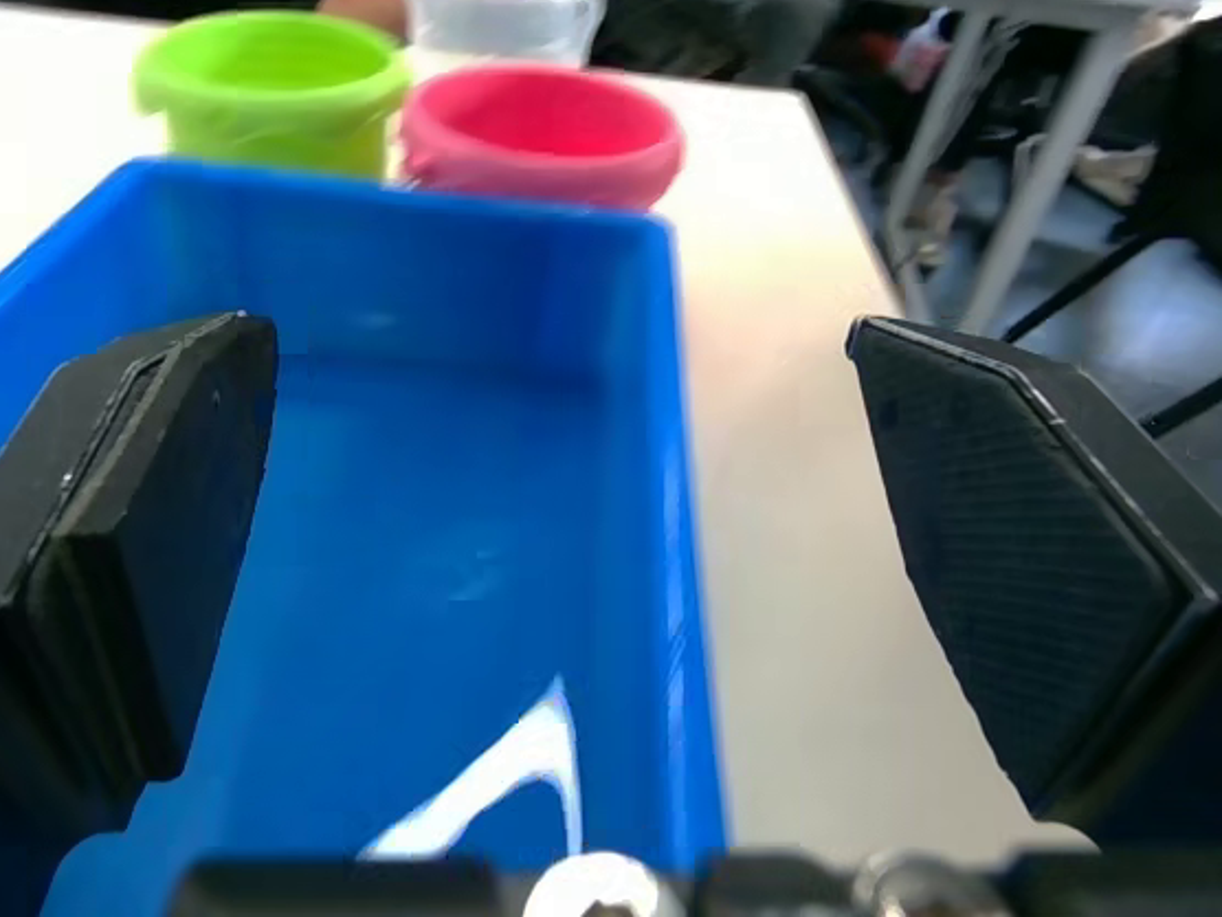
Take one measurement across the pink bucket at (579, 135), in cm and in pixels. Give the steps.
Actual span: about 10.7 cm
Edges: (403, 118), (681, 146)
Span in pixels = sqrt((681 - 403)^2 + (146 - 118)^2) = 279 px
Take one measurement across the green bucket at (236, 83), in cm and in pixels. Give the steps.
Actual span: about 10.4 cm
Edges: (134, 71), (398, 103)
Span in pixels = sqrt((398 - 134)^2 + (103 - 71)^2) = 266 px
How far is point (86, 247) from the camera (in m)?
0.269
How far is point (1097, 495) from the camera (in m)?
0.062
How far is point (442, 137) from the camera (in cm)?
31.6
